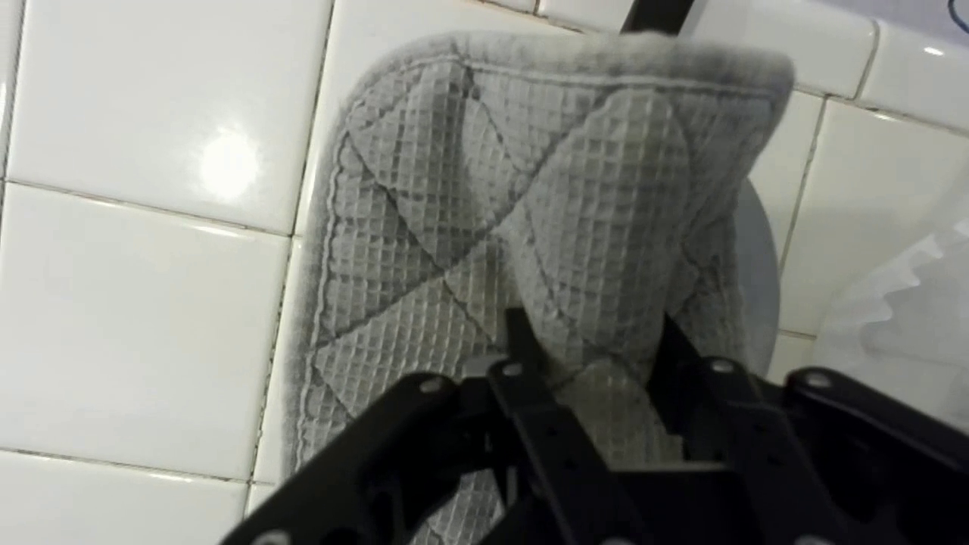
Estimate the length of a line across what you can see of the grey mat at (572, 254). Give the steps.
Physical span ≈ 12.2 cm
Edge pixels: (304, 253), (738, 255)
Span in the image = sqrt((738 - 304)^2 + (255 - 253)^2) = 434 px
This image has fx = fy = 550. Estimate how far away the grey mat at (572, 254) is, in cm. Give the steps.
Depth = focal length * physical span / span in the image = 550 * 12.2 / 434 = 15.5 cm
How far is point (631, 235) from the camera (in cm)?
12.5
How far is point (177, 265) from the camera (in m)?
0.231
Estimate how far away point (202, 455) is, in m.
0.244
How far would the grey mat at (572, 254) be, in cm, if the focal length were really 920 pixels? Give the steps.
Depth = focal length * physical span / span in the image = 920 * 12.2 / 434 = 25.9 cm
